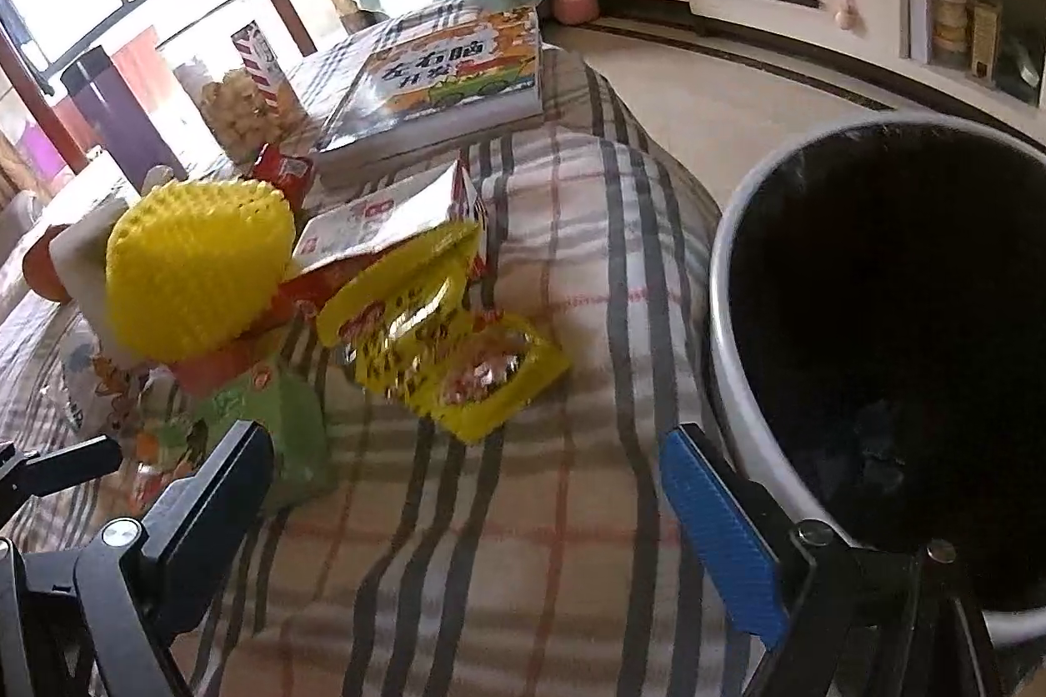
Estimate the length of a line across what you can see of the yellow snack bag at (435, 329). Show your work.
Real size ≈ 6.6 cm
Edges: (382, 258), (504, 420)
Size in the image = √((504 - 382)² + (420 - 258)²) = 203 px
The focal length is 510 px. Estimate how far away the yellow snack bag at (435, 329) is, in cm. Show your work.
Distance = focal length · real size / size in the image = 510 · 6.6 / 203 = 16.6 cm
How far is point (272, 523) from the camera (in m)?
0.17
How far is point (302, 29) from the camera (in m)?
2.26
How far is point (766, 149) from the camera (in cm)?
91.5
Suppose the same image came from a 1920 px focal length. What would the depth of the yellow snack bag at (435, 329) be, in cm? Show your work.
Distance = focal length · real size / size in the image = 1920 · 6.6 / 203 = 62.4 cm
